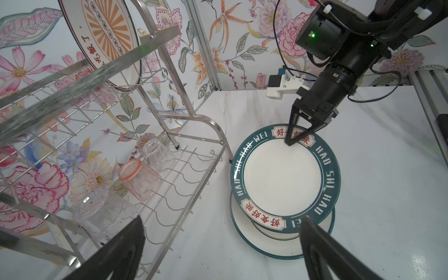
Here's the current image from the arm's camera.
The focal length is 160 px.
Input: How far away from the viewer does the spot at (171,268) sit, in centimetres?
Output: 32.3 cm
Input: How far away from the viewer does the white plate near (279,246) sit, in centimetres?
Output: 29.5 cm
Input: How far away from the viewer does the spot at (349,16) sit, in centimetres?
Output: 22.7 cm
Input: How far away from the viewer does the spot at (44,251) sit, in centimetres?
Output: 19.4 cm
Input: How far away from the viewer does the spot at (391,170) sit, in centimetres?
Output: 32.7 cm
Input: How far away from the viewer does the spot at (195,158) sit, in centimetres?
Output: 52.2 cm
